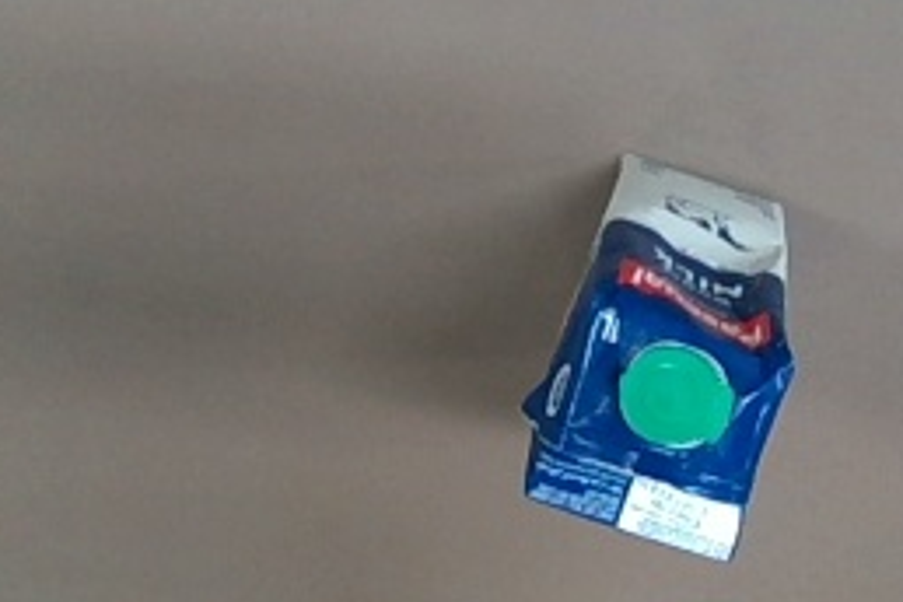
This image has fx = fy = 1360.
Hey, how wide's the green cap near (680, 400)? Answer: 3.4 centimeters
